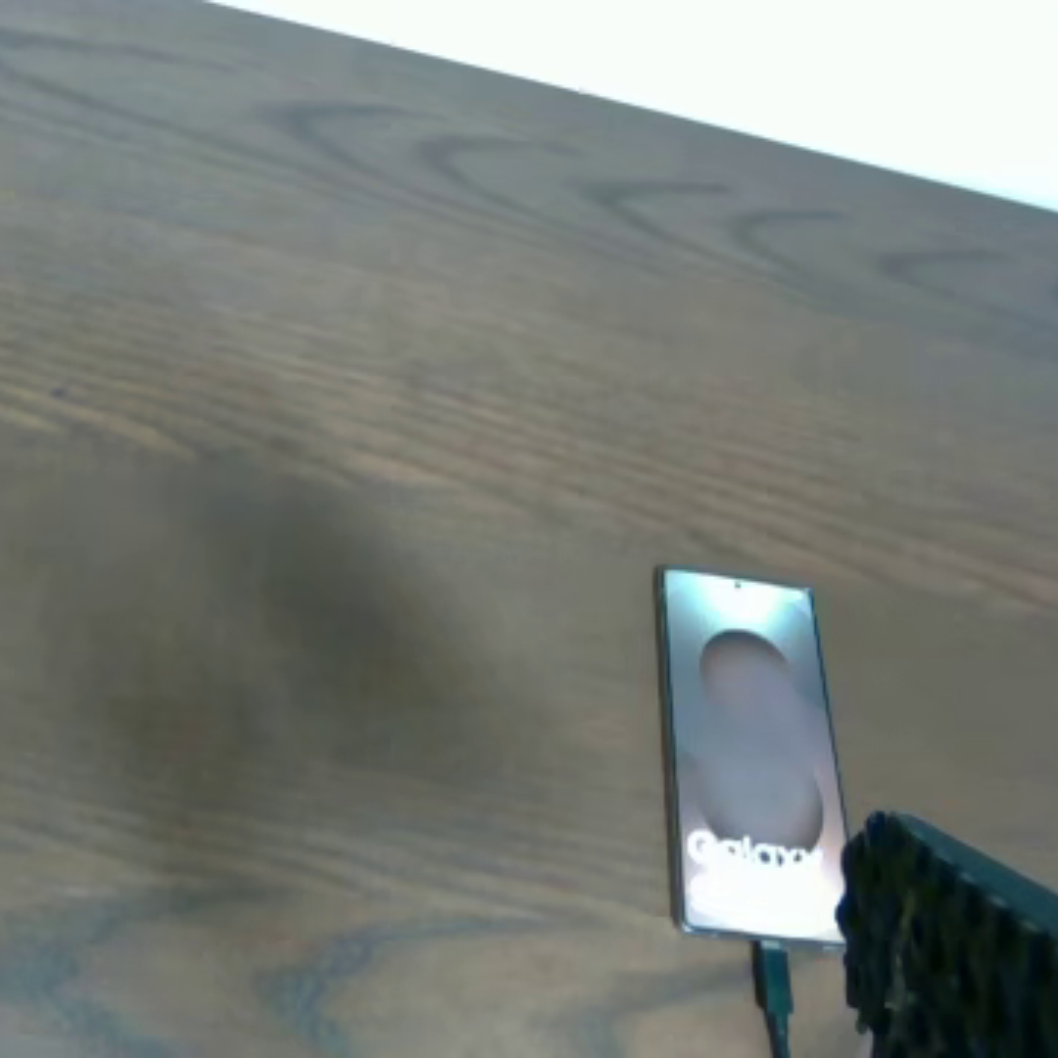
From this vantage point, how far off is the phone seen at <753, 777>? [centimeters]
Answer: The depth is 40.4 cm.
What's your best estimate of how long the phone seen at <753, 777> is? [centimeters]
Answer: I'd put the phone seen at <753, 777> at 15.8 cm.
